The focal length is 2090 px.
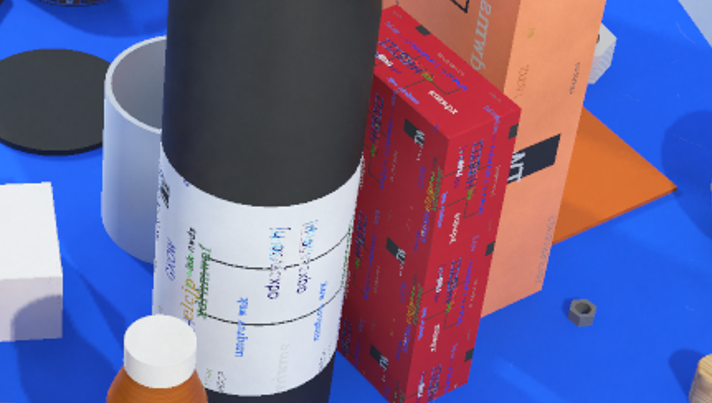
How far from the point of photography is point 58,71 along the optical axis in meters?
1.171

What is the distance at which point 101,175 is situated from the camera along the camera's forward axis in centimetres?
111.4

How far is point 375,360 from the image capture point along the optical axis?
1.006m

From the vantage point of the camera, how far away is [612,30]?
126.1 centimetres

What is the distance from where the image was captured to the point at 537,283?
107.5 cm

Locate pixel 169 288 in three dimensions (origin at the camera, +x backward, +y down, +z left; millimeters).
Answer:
(-931, 39, 83)

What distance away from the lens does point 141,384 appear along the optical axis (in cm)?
85.9

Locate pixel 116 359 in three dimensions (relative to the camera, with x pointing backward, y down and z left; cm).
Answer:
(-101.4, 7.7, 11.7)

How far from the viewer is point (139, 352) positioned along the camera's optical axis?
85.5 cm

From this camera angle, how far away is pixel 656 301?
108.5 centimetres

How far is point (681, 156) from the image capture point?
1.177 meters

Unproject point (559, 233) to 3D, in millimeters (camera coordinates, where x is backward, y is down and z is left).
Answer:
(-1113, 17, -108)
